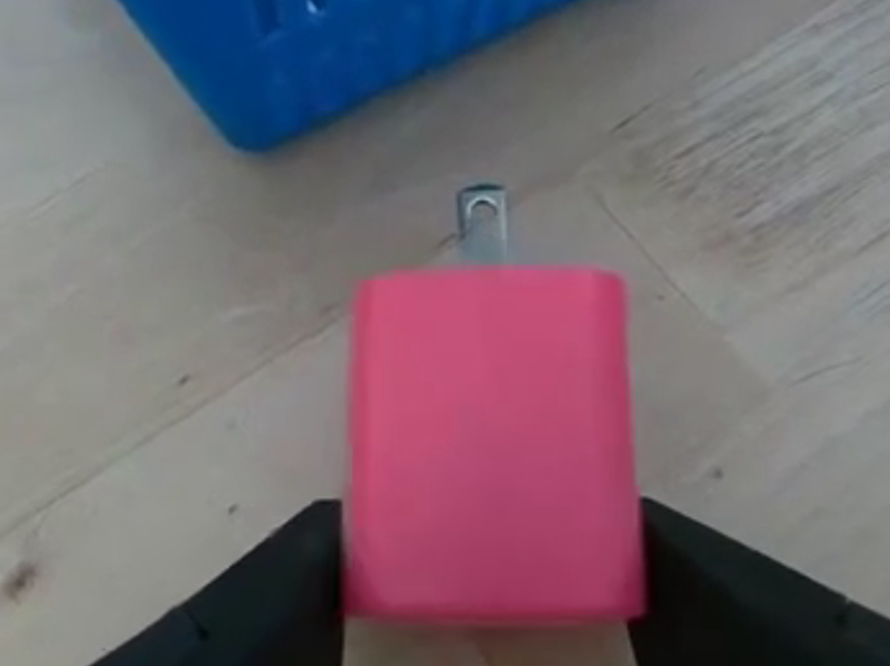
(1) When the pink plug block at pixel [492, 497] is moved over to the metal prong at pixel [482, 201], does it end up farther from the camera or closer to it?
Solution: farther
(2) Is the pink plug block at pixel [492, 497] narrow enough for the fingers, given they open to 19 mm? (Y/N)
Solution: N
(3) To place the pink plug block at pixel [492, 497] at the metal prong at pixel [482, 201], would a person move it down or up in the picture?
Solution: up
